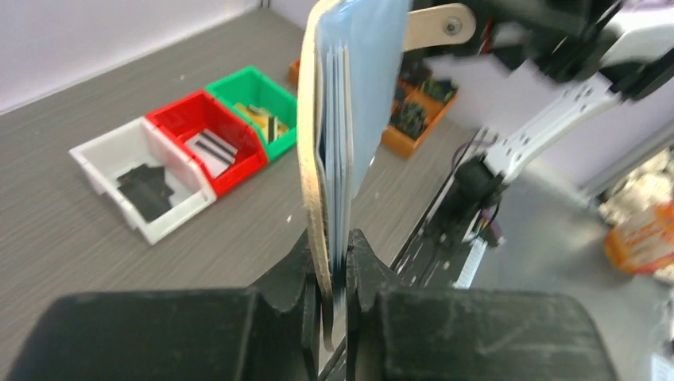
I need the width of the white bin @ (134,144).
12.1 cm
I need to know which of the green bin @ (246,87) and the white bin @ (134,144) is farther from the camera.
The green bin
